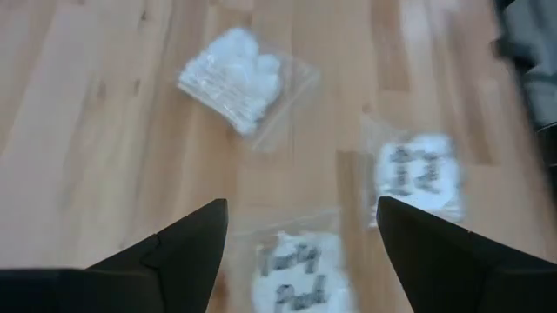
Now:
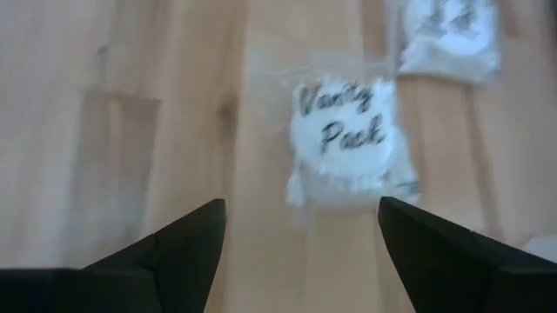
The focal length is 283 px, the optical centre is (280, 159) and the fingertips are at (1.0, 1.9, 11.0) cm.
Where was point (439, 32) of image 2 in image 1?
[405, 193]
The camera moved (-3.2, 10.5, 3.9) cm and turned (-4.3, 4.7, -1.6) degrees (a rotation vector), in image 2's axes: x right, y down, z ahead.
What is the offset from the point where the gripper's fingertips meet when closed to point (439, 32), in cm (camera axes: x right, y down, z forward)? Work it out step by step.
Same point in image 1: (405, 193)
Lens distortion: small
Corrected for the turn = (405, 193) rotated by (4.3, -4.7, 1.6) degrees = (377, 174)
Disparity in y = 174 - 32 = 142 px
Pixels from centre = 174 - 159 = 15 px
Depth = (focal length × move down - pixels from centre × move ahead) / disparity = (283 × 10.5 - 15 × 3.9) / 142 = (2971.5 - 58.5) / 142 = 2913 / 142 = 20.5 cm
Right of the camera ≈ 11.7 cm
Down from the camera ≈ -9.3 cm
Offset = (right, down, depth) - fingertips = (11.7, -9.3, 20.5) - (1.0, 1.9, 11.0) = (10.7, -11.2, 9.5) cm
Is that point where the fingertips would close? no
